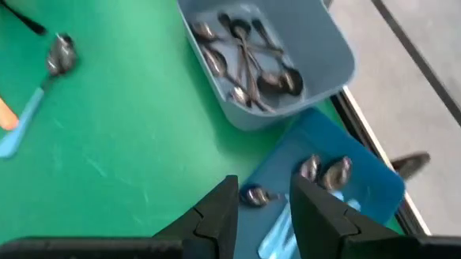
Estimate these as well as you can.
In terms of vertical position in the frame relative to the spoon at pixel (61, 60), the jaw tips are further down.
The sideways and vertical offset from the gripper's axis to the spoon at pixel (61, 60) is 0.28 metres to the left and 0.04 metres up.
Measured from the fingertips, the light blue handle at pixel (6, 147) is 0.42 metres away.
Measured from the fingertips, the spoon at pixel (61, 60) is 0.42 metres away.
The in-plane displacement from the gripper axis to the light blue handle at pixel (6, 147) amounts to 0.34 metres to the left and 0.07 metres down.
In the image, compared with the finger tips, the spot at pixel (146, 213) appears lower.
